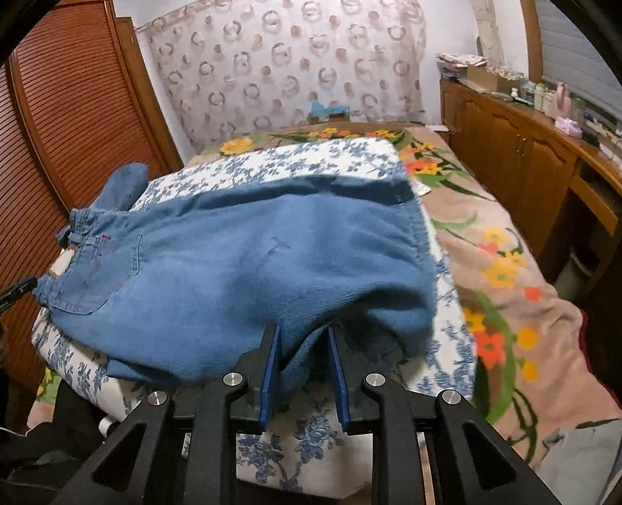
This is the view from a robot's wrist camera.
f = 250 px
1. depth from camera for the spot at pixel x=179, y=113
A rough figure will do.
~1.89 metres.
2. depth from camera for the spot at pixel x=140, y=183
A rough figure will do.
~0.53 metres.
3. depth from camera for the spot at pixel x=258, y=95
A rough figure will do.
~1.81 metres.
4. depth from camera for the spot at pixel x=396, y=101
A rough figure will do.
~1.71 metres.
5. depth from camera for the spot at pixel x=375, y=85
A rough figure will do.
~1.66 metres.
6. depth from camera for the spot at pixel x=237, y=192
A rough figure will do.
~0.34 metres.
